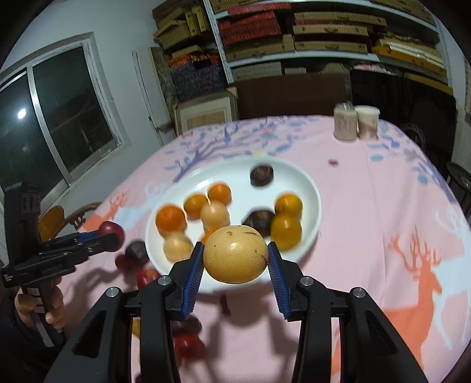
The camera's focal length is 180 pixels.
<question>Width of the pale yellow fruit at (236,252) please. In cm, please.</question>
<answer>The estimated width of the pale yellow fruit at (236,252) is 3.9 cm.</answer>
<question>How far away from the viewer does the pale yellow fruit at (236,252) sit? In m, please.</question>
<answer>In camera coordinates, the pale yellow fruit at (236,252) has a depth of 0.098 m.</answer>
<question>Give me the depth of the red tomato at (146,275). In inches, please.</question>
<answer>The depth of the red tomato at (146,275) is 7.2 in.</answer>
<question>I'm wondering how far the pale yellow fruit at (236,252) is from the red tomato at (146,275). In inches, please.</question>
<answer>The distance of the red tomato at (146,275) from the pale yellow fruit at (236,252) is about 5.8 in.</answer>
